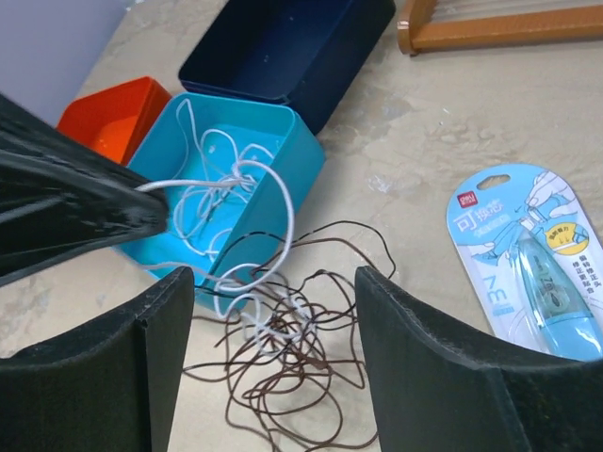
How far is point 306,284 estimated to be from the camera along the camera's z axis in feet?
1.11

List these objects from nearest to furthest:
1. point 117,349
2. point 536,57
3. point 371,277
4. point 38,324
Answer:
point 117,349, point 371,277, point 536,57, point 38,324

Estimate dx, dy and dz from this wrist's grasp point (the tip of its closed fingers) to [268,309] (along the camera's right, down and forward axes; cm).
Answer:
(-1.8, 5.2, 18.9)

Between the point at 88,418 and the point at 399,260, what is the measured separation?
0.27 meters

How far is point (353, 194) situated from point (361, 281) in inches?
8.78

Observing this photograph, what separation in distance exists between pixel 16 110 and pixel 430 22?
1.249 feet

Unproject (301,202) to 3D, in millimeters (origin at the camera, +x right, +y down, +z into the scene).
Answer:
(0, -21, 377)

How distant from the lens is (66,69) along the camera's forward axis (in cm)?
73.8

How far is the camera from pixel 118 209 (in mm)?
137

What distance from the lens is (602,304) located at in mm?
242

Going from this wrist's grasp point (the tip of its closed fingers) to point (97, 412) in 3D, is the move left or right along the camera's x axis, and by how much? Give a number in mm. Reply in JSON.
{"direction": "left", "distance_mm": 25}

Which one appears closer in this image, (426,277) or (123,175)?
(123,175)

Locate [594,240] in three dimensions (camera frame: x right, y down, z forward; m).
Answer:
(0.179, 0.009, 0.259)

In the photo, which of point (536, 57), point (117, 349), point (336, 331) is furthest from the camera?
point (536, 57)

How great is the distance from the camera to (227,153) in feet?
1.48

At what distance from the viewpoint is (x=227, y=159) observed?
44.6cm

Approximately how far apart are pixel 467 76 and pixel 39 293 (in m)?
0.55

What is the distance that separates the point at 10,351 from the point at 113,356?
535 mm

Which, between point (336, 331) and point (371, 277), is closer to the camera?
point (371, 277)

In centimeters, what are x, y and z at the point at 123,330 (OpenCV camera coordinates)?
(-3.8, 2.2, 8.4)

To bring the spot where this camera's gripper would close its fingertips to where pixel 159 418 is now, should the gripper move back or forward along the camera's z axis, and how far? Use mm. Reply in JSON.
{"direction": "back", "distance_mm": 46}

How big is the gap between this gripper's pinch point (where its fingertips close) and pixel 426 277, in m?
0.18

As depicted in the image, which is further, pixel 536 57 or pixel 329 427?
pixel 536 57

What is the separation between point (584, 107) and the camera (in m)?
0.30

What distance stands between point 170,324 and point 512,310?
0.23 meters

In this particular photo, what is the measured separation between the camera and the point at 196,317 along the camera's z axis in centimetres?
37.4

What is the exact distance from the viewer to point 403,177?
0.34m
